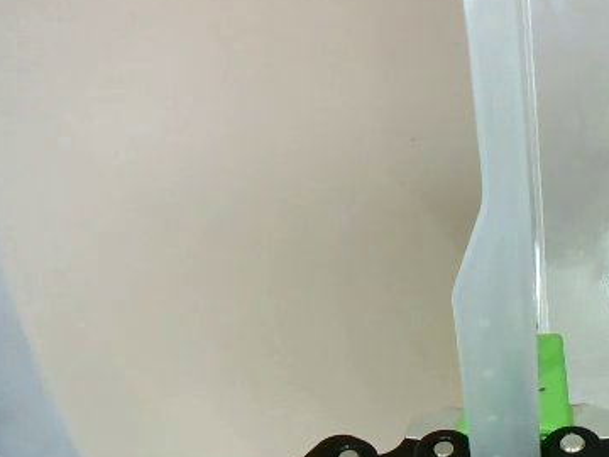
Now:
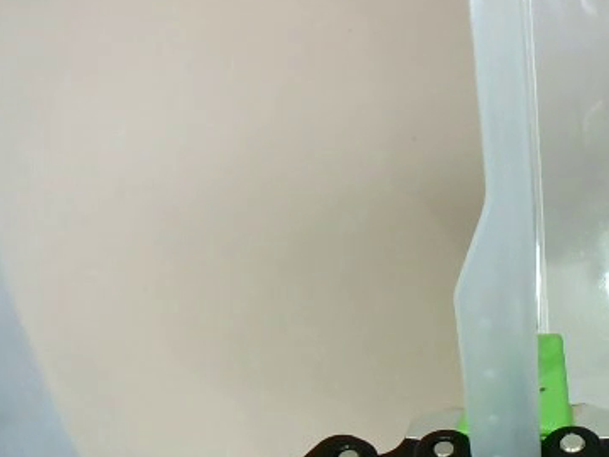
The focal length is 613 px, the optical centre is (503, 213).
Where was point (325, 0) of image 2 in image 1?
[324, 1]
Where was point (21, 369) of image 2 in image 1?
[22, 368]
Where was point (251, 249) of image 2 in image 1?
[251, 249]
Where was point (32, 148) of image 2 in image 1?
[33, 147]
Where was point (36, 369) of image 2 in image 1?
[37, 368]
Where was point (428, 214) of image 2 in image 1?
[427, 214]
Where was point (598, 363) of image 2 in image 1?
[596, 364]
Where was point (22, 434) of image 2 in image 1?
[23, 432]
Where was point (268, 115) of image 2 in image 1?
[267, 116]
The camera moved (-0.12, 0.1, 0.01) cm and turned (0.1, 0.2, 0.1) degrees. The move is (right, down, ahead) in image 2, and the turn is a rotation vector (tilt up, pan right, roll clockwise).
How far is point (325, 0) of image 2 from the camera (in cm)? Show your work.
Same point in image 1: (324, 1)
Lens distortion: too large to triangulate
Depth by eye ≈ 24.6 cm
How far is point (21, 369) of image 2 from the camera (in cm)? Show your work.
Same point in image 1: (22, 368)
Lens distortion: too large to triangulate
Depth by eye ≈ 42.6 cm
